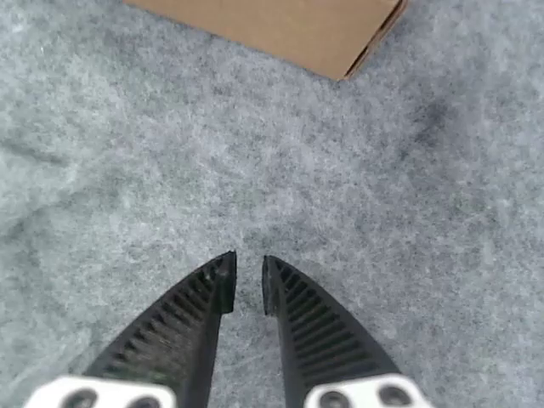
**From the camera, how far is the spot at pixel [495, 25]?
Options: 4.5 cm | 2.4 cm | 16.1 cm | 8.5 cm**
16.1 cm

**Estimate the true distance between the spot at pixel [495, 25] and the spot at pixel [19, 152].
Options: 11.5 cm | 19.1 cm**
19.1 cm

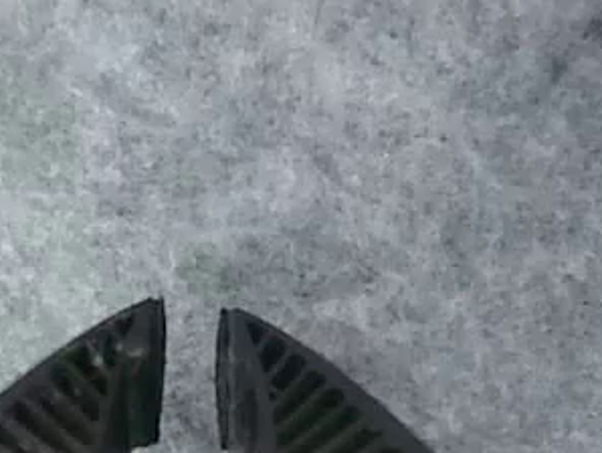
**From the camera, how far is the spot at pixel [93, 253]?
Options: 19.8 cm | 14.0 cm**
14.0 cm

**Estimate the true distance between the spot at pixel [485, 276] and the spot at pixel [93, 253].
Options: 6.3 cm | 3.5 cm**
6.3 cm

